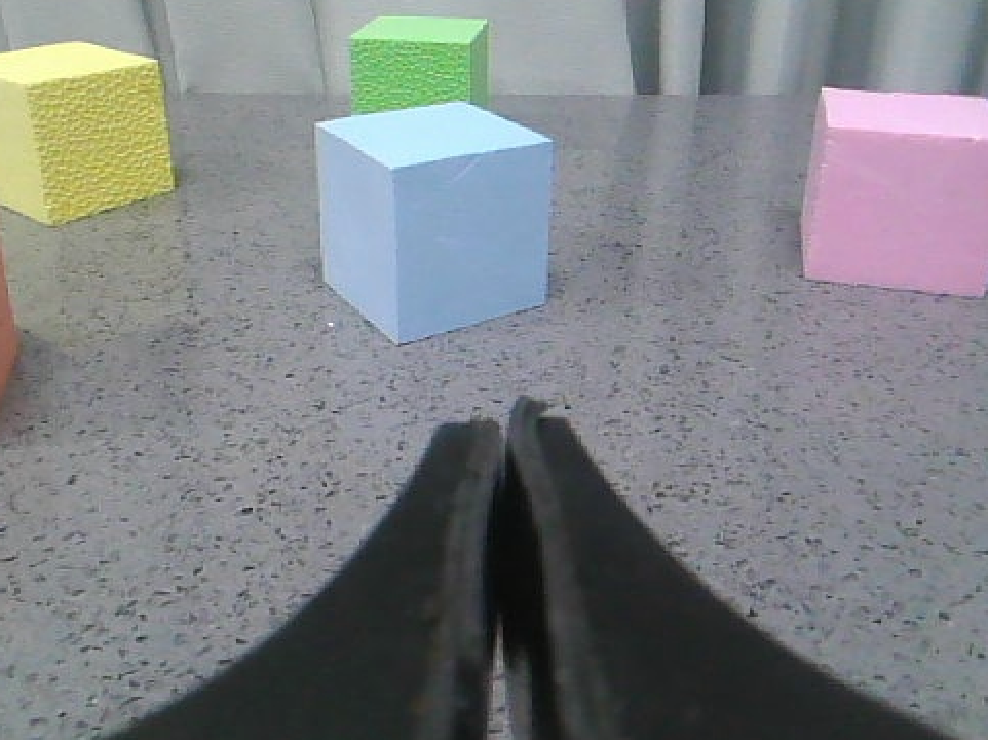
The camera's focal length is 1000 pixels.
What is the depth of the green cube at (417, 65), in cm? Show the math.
True size ≈ 7.0 cm
Edges: (350, 65), (487, 65)
Size in pixels = 487 - 350 = 137 px
Depth = focal length * true size / size in pixels = 1000 * 7.0 / 137 = 51.1 cm
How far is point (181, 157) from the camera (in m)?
0.506
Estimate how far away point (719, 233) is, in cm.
42.2
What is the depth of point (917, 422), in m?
0.289
